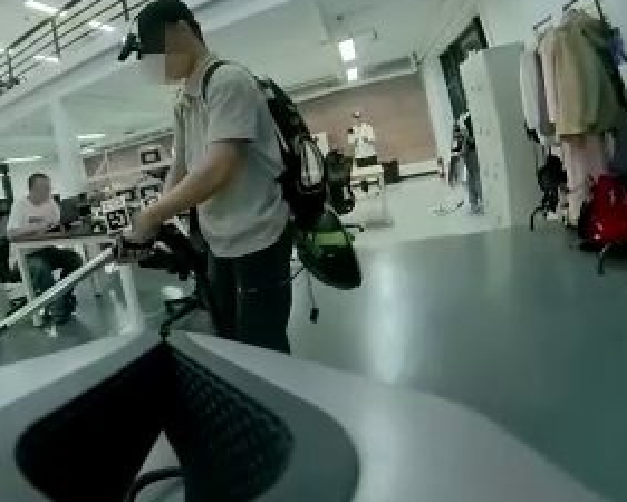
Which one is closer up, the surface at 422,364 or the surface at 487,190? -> the surface at 422,364
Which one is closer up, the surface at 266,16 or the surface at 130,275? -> the surface at 130,275
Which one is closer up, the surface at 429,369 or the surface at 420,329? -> the surface at 429,369
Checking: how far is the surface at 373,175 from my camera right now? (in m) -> 4.64m
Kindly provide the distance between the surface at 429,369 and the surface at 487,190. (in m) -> 2.85m
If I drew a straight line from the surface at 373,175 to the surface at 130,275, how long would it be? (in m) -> 3.67m
